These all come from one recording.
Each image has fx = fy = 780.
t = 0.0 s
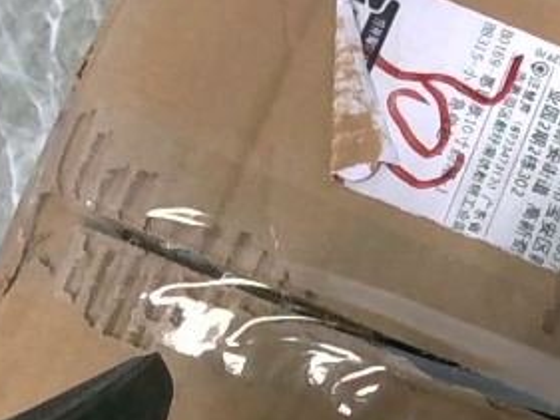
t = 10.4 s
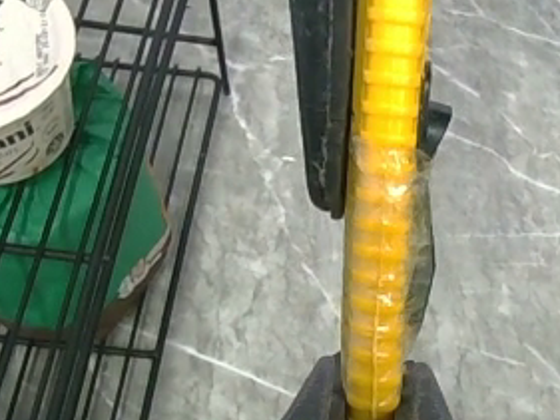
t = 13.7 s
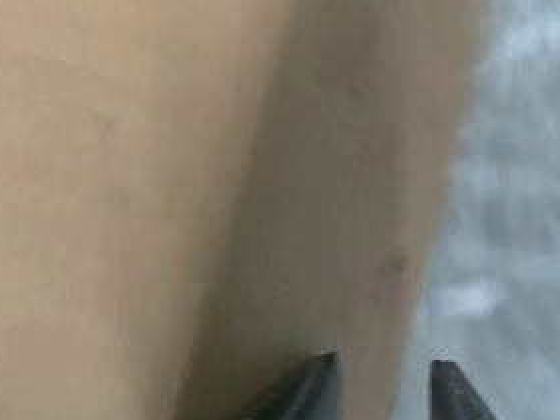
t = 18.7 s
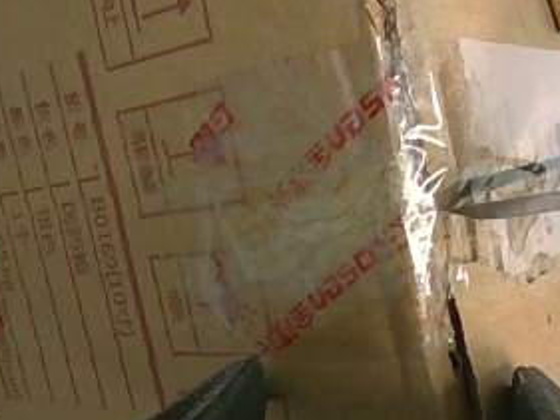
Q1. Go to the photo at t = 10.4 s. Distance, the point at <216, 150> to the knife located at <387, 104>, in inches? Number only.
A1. 18

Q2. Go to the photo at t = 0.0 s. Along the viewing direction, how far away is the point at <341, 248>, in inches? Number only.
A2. 7

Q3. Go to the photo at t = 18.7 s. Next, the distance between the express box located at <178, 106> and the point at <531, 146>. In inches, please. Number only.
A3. 3

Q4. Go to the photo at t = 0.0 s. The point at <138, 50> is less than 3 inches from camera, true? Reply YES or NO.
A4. NO

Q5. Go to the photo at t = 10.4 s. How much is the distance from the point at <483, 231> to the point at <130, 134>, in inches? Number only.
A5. 10

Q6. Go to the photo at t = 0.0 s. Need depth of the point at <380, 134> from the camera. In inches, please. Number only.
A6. 7

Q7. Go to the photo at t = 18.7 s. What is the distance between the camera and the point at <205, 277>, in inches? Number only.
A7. 6

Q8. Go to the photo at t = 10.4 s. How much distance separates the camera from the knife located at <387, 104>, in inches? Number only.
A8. 4

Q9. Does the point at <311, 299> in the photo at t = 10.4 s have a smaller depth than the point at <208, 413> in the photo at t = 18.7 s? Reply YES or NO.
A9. NO

